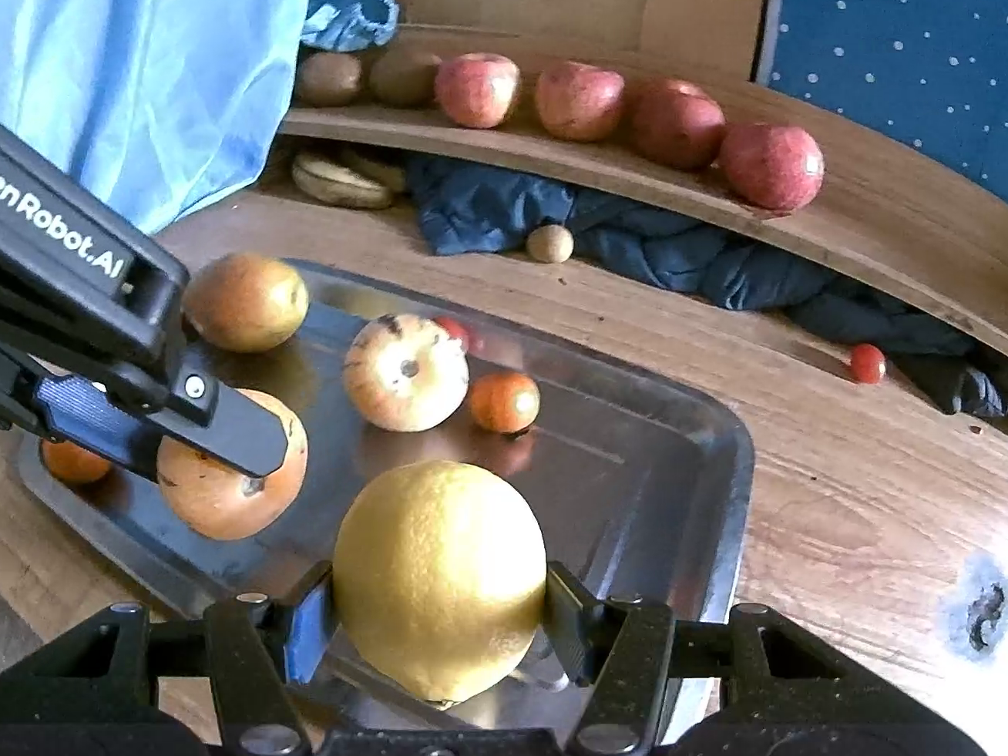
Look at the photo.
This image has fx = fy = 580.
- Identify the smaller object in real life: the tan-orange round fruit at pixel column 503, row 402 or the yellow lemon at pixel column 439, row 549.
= tan-orange round fruit
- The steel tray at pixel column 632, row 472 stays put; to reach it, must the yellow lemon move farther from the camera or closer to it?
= farther
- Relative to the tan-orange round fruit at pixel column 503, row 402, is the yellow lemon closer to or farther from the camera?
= closer
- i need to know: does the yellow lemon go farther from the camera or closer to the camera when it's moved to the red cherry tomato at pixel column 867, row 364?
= farther
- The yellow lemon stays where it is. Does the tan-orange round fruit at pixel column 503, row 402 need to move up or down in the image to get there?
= down
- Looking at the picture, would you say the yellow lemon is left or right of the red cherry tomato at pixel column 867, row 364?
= left
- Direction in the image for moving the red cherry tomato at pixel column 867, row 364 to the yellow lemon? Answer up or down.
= down
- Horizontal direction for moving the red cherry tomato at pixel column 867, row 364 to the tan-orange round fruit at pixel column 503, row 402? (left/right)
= left
